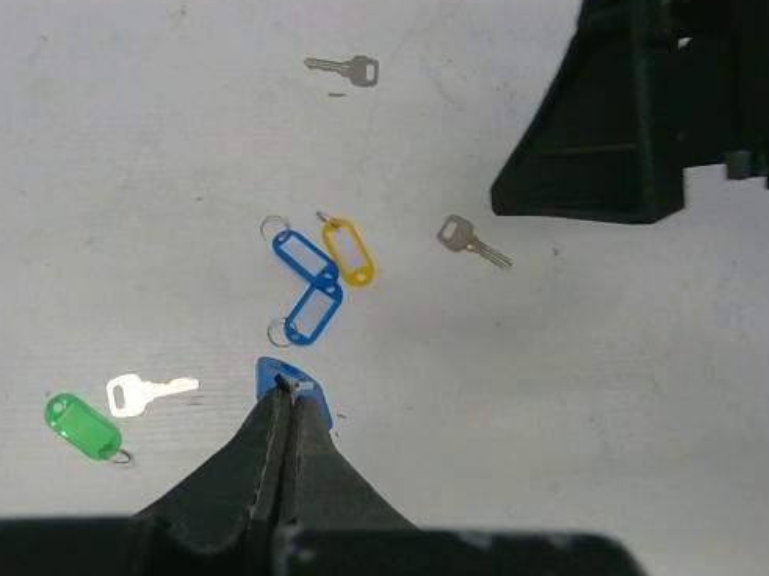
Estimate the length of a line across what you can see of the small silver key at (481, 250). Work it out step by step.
Physical span ≈ 5.3 cm
Edges: (443, 224), (509, 269)
Span in pixels = sqrt((509 - 443)^2 + (269 - 224)^2) = 80 px
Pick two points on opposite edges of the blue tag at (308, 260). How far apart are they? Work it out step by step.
Physical span ≈ 4.7 cm
Edges: (278, 235), (334, 282)
Span in pixels = sqrt((334 - 278)^2 + (282 - 235)^2) = 73 px
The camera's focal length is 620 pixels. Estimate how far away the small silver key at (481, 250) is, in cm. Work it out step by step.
Distance from the camera = focal length * physical span / span in pixels = 620 * 5.3 / 80 = 41.1 cm
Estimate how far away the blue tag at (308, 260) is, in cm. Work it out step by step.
Distance from the camera = focal length * physical span / span in pixels = 620 * 4.7 / 73 = 39.9 cm
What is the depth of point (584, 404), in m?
0.39
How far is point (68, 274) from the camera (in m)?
0.38
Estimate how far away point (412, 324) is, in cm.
39.1
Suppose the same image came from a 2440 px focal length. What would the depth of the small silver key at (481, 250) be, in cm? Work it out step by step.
Distance from the camera = focal length * physical span / span in pixels = 2440 * 5.3 / 80 = 161.7 cm
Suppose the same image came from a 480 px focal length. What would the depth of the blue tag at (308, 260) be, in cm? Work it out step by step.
Distance from the camera = focal length * physical span / span in pixels = 480 * 4.7 / 73 = 30.9 cm
